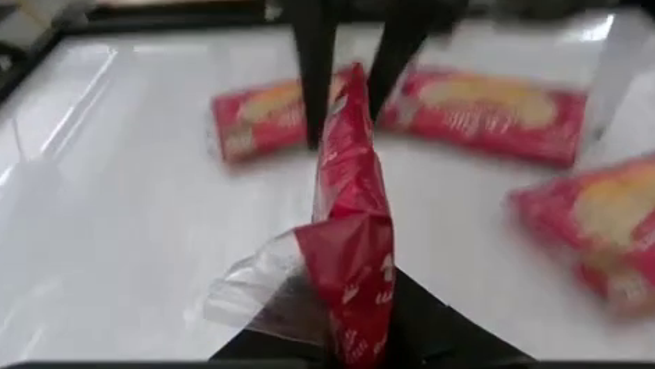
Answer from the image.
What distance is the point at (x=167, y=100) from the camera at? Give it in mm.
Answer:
474 mm
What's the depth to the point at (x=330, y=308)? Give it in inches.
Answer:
2.9 in
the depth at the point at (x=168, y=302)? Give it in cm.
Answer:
29.6 cm
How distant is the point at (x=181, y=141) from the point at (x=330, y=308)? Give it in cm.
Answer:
38.1 cm
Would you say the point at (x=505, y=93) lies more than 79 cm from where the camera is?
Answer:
no
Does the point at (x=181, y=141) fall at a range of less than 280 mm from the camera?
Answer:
no
